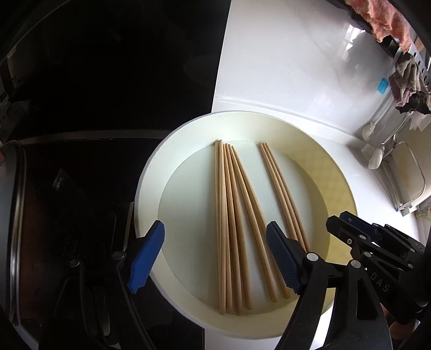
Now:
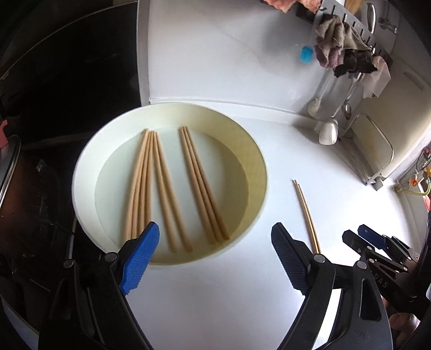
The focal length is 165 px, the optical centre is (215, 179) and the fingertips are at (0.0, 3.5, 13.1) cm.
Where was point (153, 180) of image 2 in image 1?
[239, 201]
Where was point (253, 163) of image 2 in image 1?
[335, 189]
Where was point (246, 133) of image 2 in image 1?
[329, 157]
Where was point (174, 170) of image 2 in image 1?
[260, 193]
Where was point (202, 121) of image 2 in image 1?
[284, 140]
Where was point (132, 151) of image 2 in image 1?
[204, 164]
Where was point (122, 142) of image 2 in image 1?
[191, 153]
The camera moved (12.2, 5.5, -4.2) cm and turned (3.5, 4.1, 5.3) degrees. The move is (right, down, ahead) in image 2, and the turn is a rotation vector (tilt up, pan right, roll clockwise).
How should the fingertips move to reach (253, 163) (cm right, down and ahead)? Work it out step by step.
Same point in image 1: (335, 189)
Lens distortion: too large to triangulate
Estimated depth ≈ 26.1 cm
Right of the camera ≈ 6.2 cm
Down from the camera ≈ -2.6 cm
Offset = (right, down, depth) - fingertips = (6.2, -2.6, 26.1) - (0.0, 3.5, 13.1) = (6.2, -6.1, 13.0) cm
Would closing now pinch that exact spot? no
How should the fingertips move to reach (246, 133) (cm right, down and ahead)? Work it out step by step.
Same point in image 1: (329, 157)
Lens distortion: too large to triangulate
Estimated depth ≈ 26.9 cm
Right of the camera ≈ 5.2 cm
Down from the camera ≈ -7.9 cm
Offset = (right, down, depth) - fingertips = (5.2, -7.9, 26.9) - (0.0, 3.5, 13.1) = (5.2, -11.4, 13.8) cm
Would closing now pinch that exact spot? no
